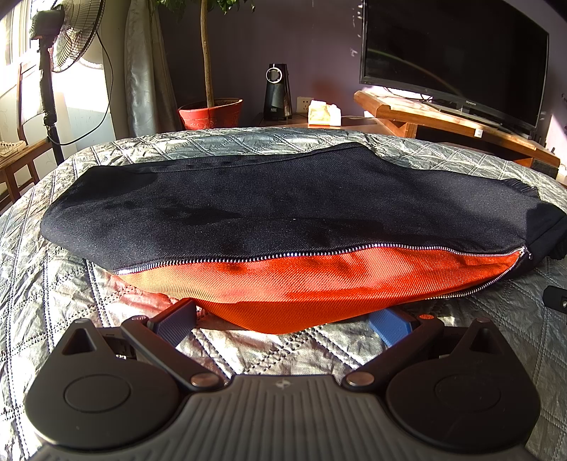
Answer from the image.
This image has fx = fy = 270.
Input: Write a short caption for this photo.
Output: Dark garment with orange lining on a quilted bed
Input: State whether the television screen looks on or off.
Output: Off
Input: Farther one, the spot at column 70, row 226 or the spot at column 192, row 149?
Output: spot at column 192, row 149
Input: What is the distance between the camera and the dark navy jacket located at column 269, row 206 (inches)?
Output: 9.4
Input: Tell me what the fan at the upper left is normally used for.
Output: Moving air to cool people
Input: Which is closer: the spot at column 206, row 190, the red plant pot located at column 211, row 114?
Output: spot at column 206, row 190
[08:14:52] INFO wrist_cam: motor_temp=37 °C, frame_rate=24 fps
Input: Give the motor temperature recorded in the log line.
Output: 37 °C
